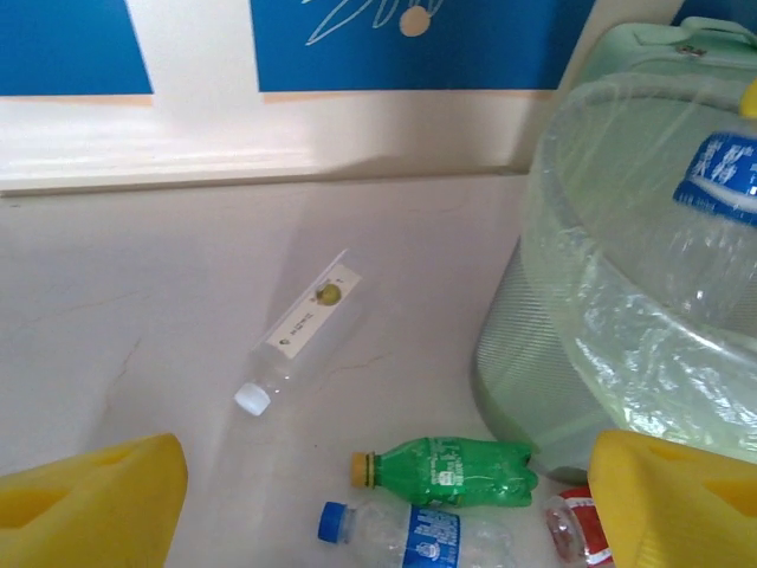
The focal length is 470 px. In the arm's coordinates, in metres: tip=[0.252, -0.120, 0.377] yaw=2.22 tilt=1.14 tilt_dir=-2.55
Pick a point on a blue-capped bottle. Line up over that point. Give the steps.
Blue-capped bottle: pixel (414, 539)
Going straight down, the gripper lands: below the picture
Error right in the picture ≈ 0.061 m
Error up in the picture ≈ 0.042 m
Picture right, in the arm's axes = (cos(yaw), sin(yaw)) = (cos(2.22), sin(2.22)) = (-0.605, 0.797)
Picture up, in the arm's axes = (-sin(yaw), cos(yaw)) = (-0.797, -0.605)
Move = error right · picture right + error up · picture up = 0.061 · (-0.605, 0.797) + 0.042 · (-0.797, -0.605) = (-0.070, 0.023) m
Target = tip + move = (0.252, -0.120) + (-0.070, 0.023) = (0.182, -0.097) m
Length of the move = √((-0.070)² + 0.023²) = 0.074 m
Lined up before the move (within 0.02 m)? 0.074 ≥ 0.02, so no
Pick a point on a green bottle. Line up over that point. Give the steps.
Green bottle: pixel (444, 468)
Going straight down, the gripper lands: below the picture
Error right in the picture ≈ 0.088 m
Error up in the picture ≈ 0.096 m
Picture right, in the arm's axes = (cos(yaw), sin(yaw)) = (cos(2.22), sin(2.22)) = (-0.605, 0.797)
Picture up, in the arm's axes = (-sin(yaw), cos(yaw)) = (-0.797, -0.605)
Move = error right · picture right + error up · picture up = 0.088 · (-0.605, 0.797) + 0.096 · (-0.797, -0.605) = (-0.130, 0.012) m
Target = tip + move = (0.252, -0.120) + (-0.130, 0.012) = (0.122, -0.108) m
Length of the move = √((-0.130)² + 0.012²) = 0.131 m
Lined up before the move (within 0.02 m)? 0.131 ≥ 0.02, so no
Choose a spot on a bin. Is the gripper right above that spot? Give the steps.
Bin: pixel (615, 308)
Going straight down, the gripper lands: below the picture
Error right in the picture ≈ 0.132 m
Error up in the picture ≈ 0.111 m
Picture right, in the arm's axes = (cos(yaw), sin(yaw)) = (cos(2.22), sin(2.22)) = (-0.605, 0.797)
Picture up, in the arm's axes = (-sin(yaw), cos(yaw)) = (-0.797, -0.605)
Move = error right · picture right + error up · picture up = 0.132 · (-0.605, 0.797) + 0.111 · (-0.797, -0.605) = (-0.168, 0.038) m
Target = tip + move = (0.252, -0.120) + (-0.168, 0.038) = (0.084, -0.082) m
Length of the move = √((-0.168)² + 0.038²) = 0.172 m
Lined up (within 0.02 m)? 0.172 ≥ 0.02, so no
